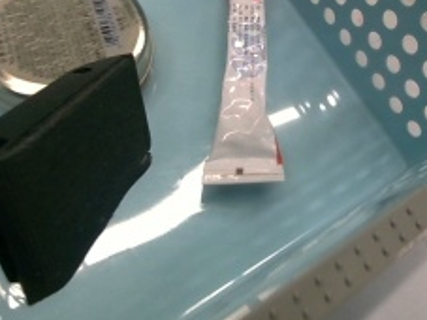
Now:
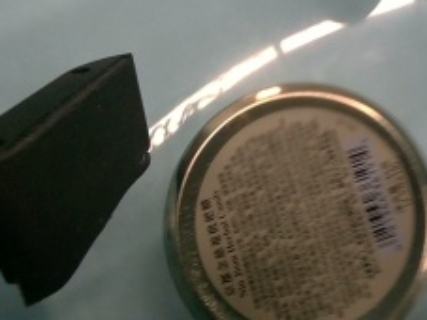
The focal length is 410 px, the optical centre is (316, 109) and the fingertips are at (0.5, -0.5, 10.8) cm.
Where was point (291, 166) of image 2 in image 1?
[54, 5]
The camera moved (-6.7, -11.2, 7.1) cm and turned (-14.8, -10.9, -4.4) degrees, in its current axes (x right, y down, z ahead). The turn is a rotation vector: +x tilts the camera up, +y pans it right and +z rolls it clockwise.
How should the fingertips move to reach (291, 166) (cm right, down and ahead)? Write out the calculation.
Match in image 1: (54, 5)
Lens distortion: small
Corrected for the turn = (54, 5) rotated by (14.8, 10.9, 4.4) degrees = (145, -119)
Disparity in y = -119 - 166 = -285 px
Pixels from centre = -119 - 109 = -228 px
Depth = (focal length * move down - pixels from centre * move ahead) / disparity = (410 * (-11.2) - (-228) * 7.1) / (-285) = (-4592 - (-1618.8)) / (-285) = -2973.2 / (-285) = 10.4 cm
Right of the camera = (x - centre x) * depth / focal length = (291 - 316) * 10.4 / 410 = -0.6 cm
Down from the camera = (y - centre y) * depth / focal length = (166 - 109) * 10.4 / 410 = 1.4 cm
Offset = (right, down, depth) - fingertips = (-0.6, 1.4, 10.4) - (0.5, -0.5, 10.8) = (-1.1, 1.9, -0.4) cm
Between the fingers? maybe
